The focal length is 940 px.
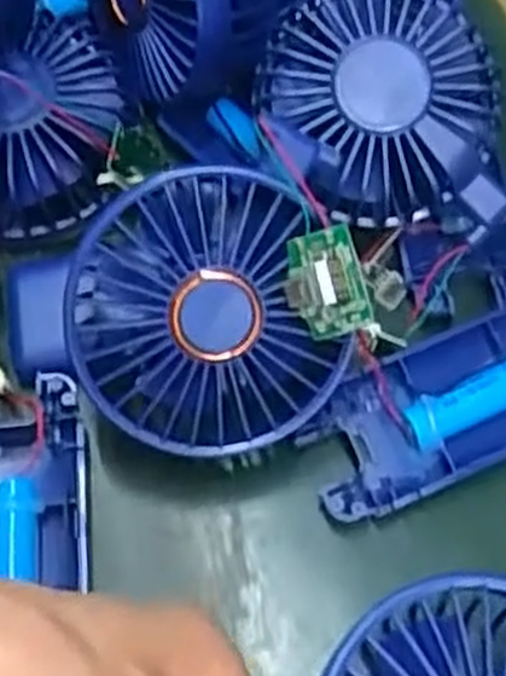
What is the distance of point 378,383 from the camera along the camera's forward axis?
318mm

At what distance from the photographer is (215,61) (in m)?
0.335

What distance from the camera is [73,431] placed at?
0.318 meters

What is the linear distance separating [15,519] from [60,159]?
12.0cm

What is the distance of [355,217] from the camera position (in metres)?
0.324

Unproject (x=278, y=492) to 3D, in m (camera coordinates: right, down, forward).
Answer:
(0.009, 0.051, 0.333)

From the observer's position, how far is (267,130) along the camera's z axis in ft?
0.935

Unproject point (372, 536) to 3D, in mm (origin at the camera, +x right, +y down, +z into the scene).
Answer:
(39, 63, 318)

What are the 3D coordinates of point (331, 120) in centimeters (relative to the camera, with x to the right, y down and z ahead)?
(2.6, -7.1, 29.8)

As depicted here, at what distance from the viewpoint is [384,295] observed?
340 mm

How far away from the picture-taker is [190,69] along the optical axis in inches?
12.95

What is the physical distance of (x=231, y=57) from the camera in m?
0.336

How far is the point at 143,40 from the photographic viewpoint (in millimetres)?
345
